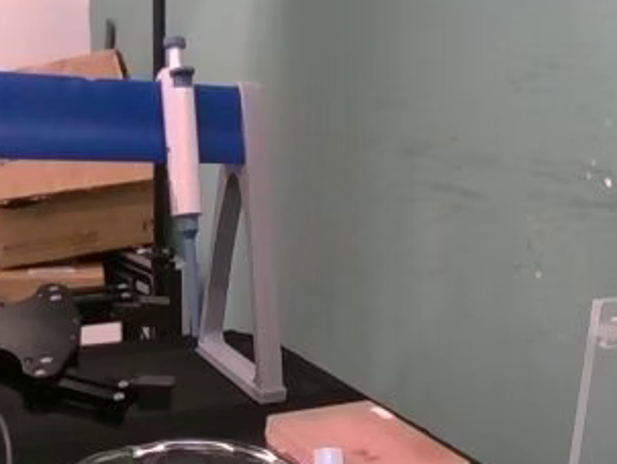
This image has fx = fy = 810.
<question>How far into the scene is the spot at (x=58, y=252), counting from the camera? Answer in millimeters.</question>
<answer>Approx. 1921 millimeters.</answer>
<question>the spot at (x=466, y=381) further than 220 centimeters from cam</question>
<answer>No.</answer>
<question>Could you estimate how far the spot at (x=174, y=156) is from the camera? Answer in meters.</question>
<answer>Approx. 0.657 meters.</answer>
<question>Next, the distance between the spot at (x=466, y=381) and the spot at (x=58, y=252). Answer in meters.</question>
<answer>Approx. 1.214 meters.</answer>
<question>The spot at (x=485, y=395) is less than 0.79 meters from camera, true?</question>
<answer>No.</answer>
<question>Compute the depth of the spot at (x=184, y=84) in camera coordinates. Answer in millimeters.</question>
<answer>Approx. 658 millimeters.</answer>
